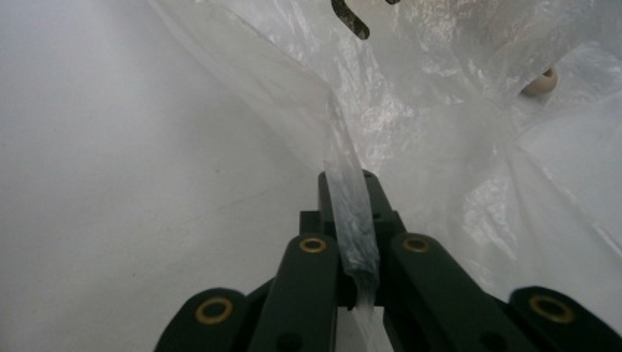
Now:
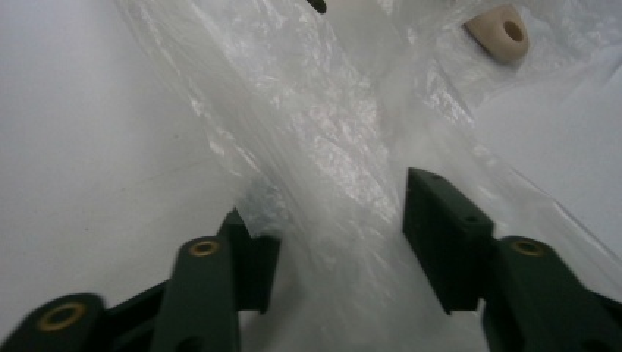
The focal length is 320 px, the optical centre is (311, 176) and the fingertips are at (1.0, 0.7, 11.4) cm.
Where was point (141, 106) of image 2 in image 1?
[179, 138]
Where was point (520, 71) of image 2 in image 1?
[547, 104]
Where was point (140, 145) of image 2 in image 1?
[181, 181]
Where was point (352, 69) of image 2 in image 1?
[395, 100]
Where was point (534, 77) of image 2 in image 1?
[561, 110]
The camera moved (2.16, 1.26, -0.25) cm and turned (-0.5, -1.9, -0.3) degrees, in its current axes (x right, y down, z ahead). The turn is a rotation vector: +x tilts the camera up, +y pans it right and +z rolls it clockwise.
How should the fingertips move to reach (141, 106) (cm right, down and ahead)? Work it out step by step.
Match in image 1: (179, 138)
Lens distortion: small
Without the rotation = (179, 138) rotated by (0.5, 1.9, 0.3) degrees = (191, 135)
Shift in x = 191 - 141 = 50 px
Pixels from centre = 191 - 311 = -120 px
Depth = (focal length · move right - pixels from centre · move ahead) / shift = (320 · 2.16 - (-120) · (-0.25)) / 50 = (691.2 - 30) / 50 = 661.2 / 50 = 13.2 cm
Right of the camera = (x - centre x) · depth / focal length = (141 - 311) · 13.2 / 320 = -7.0 cm
Down from the camera = (y - centre y) · depth / focal length = (106 - 176) · 13.2 / 320 = -2.9 cm
Offset = (right, down, depth) - fingertips = (-7.0, -2.9, 13.2) - (1.0, 0.7, 11.4) = (-8.0, -3.6, 1.8) cm
Between the fingers? no
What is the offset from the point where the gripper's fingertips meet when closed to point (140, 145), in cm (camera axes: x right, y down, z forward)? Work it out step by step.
Match in image 1: (181, 181)
Lens distortion: small
Without the rotation = (181, 181) rotated by (0.5, 1.9, 0.3) degrees = (193, 178)
Shift in x = 193 - 140 = 53 px
Pixels from centre = 193 - 311 = -118 px
Depth = (focal length · move right - pixels from centre · move ahead) / shift = (320 · 2.16 - (-118) · (-0.25)) / 53 = (691.2 - 29.5) / 53 = 661.7 / 53 = 12.5 cm
Right of the camera = (x - centre x) · depth / focal length = (140 - 311) · 12.5 / 320 = -6.7 cm
Down from the camera = (y - centre y) · depth / focal length = (145 - 176) · 12.5 / 320 = -1.2 cm
Offset = (right, down, depth) - fingertips = (-6.7, -1.2, 12.5) - (1.0, 0.7, 11.4) = (-7.7, -1.9, 1.1) cm
Between the fingers? no
